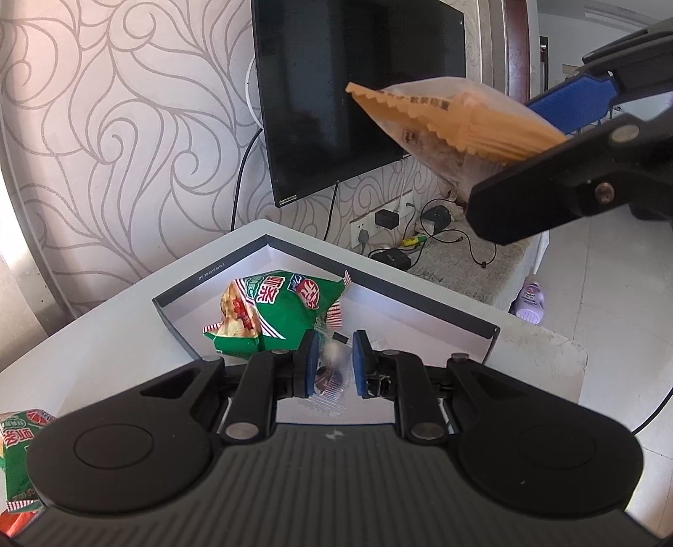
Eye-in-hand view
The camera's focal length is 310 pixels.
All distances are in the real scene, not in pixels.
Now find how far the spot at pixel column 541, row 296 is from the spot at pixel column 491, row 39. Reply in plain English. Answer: Straight-line distance, the spot at pixel column 491, row 39 to the spot at pixel column 541, row 296: 140.4 cm.
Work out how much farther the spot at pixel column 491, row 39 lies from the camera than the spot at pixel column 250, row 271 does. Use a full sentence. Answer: Relative to the spot at pixel column 250, row 271, the spot at pixel column 491, row 39 is further back by 81.0 cm.
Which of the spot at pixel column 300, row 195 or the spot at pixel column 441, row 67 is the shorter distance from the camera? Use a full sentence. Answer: Comparing the spot at pixel column 300, row 195 and the spot at pixel column 441, row 67, the smaller distance from the camera belongs to the spot at pixel column 300, row 195.
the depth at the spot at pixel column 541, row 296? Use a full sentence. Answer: The spot at pixel column 541, row 296 lies at roughly 139.3 cm from the camera.
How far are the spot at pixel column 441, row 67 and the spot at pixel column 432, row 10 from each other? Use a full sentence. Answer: Between the spot at pixel column 441, row 67 and the spot at pixel column 432, row 10, the distance is 20.7 cm.
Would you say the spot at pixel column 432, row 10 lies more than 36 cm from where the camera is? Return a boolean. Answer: true
